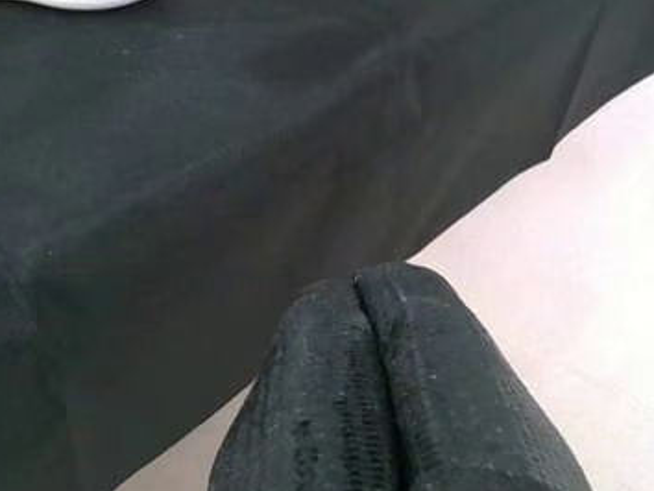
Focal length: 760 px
The distance from the camera to the point at x=169, y=19 comes out to 25.9 cm.
Looking through the camera, the point at x=100, y=32 is about 24.5 cm away.
The point at x=351, y=458 and the point at x=200, y=52 sit about 21.4 cm from each other.
The point at x=200, y=52 is at a depth of 25.5 cm.
The distance from the point at x=169, y=19 to the point at x=100, y=32 is 2.6 cm.
The point at x=351, y=458 is at a depth of 6.3 cm.
The distance separating the point at x=401, y=438 and the point at x=244, y=445 is roughly 1.4 cm.
The depth of the point at x=244, y=445 is 6.8 cm.
